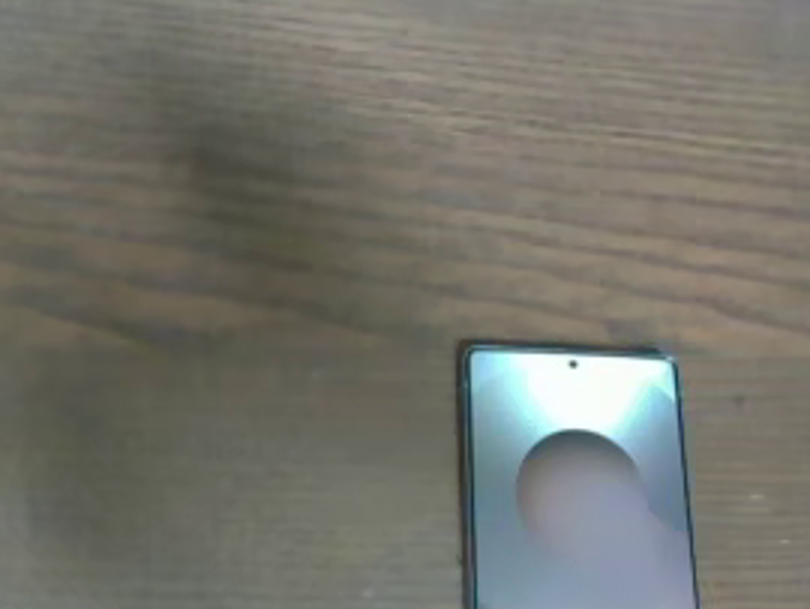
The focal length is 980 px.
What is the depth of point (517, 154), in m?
0.368
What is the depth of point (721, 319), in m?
0.361
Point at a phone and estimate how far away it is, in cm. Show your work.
Pixel: (583, 583)
Opposite edges: (470, 604), (695, 593)
Size in pixels = sqrt((695 - 470)**2 + (604 - 593)**2) = 225 px
Actual size ~ 7.7 cm
Distance from the camera = focal length * actual size / size in pixels = 980 * 7.7 / 225 = 33.5 cm
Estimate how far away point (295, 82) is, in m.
0.362
